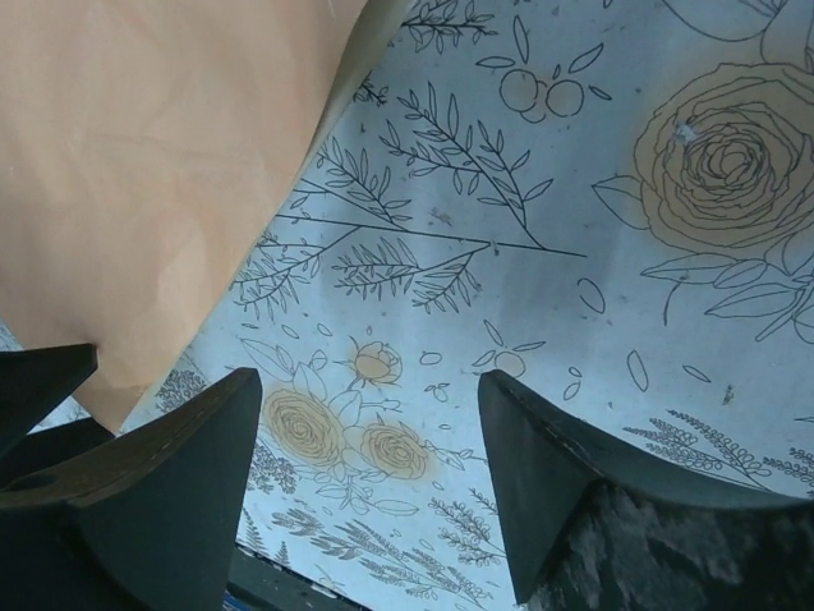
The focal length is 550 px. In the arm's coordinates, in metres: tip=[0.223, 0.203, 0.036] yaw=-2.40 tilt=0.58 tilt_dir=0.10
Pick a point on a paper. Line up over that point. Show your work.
Paper: at (82, 125)
Spot straight below the gripper: (416, 323)
Gap right in the image ~ -0.132 m
Gap up in the image ~ 0.049 m
Image right, in the arm's axes = (cos(yaw), sin(yaw)) = (cos(-2.40), sin(-2.40)) = (-0.737, -0.675)
Image up, in the arm's axes = (-sin(yaw), cos(yaw)) = (0.675, -0.737)
Move = gap right * image right + gap up * image up = -0.132 * (-0.737, -0.675) + 0.049 * (0.675, -0.737) = (0.130, 0.053) m
Goal = tip + move = (0.223, 0.203) + (0.130, 0.053) = (0.353, 0.256) m
Distance to move = sqrt(0.130**2 + 0.053**2) = 0.140 m
Lined up before the move (within 0.02 m)? 0.140 >= 0.02, so no
